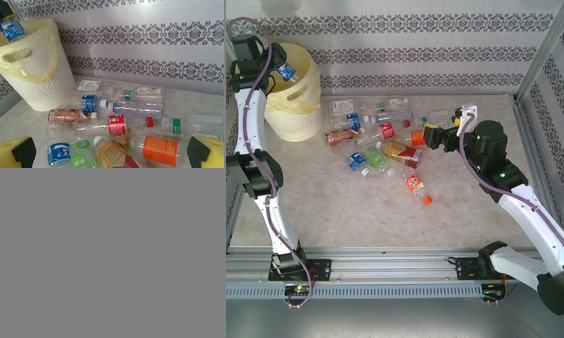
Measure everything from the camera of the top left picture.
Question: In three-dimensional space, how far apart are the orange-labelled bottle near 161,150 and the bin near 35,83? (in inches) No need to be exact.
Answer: Around 18in

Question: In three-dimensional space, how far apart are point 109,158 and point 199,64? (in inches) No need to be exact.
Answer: Around 16in

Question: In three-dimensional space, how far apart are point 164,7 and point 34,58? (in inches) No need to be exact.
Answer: Around 17in

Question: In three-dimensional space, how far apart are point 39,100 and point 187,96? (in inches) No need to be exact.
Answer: Around 21in

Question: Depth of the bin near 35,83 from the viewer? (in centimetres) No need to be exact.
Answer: Around 54cm

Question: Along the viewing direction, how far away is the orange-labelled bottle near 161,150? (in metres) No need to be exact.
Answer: Around 0.36m

